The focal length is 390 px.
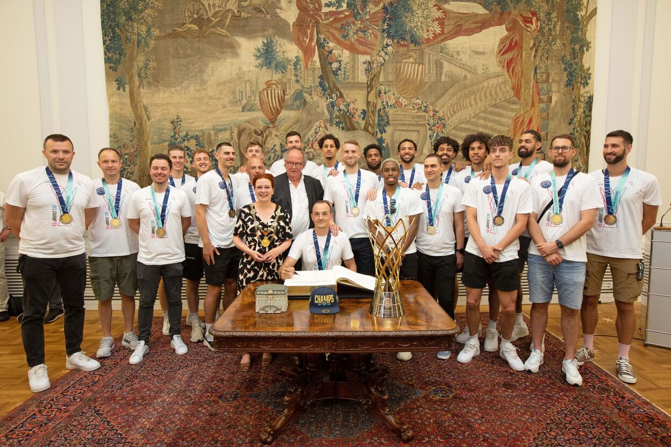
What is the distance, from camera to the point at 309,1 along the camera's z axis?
5.03m

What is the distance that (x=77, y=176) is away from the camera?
325cm

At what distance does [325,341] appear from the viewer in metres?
1.93

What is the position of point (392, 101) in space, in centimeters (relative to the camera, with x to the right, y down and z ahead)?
(76, -161, 516)

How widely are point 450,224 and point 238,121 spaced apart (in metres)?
3.13

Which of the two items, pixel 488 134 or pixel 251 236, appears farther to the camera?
pixel 488 134

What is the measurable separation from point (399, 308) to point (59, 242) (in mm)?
2726

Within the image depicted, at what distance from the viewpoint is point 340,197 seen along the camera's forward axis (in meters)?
3.66

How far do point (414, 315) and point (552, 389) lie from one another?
167 cm

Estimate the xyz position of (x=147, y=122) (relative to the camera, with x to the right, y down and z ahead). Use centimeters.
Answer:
(-246, -132, 508)

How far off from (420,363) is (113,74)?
506cm

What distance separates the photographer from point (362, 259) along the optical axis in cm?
362

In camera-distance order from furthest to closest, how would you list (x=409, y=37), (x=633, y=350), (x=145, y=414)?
(x=409, y=37) → (x=633, y=350) → (x=145, y=414)

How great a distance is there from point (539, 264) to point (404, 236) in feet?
5.95

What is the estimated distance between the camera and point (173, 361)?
355 cm

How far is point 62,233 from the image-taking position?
309cm

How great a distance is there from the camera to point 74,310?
11.0ft

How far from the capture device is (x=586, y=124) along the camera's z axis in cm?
534

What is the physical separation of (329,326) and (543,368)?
7.77ft

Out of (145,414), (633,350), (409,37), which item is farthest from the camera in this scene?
(409,37)

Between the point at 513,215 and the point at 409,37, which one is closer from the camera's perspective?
the point at 513,215

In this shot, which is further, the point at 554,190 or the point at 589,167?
the point at 589,167

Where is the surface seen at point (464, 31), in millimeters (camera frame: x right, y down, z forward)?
(1705, -2535, 5129)
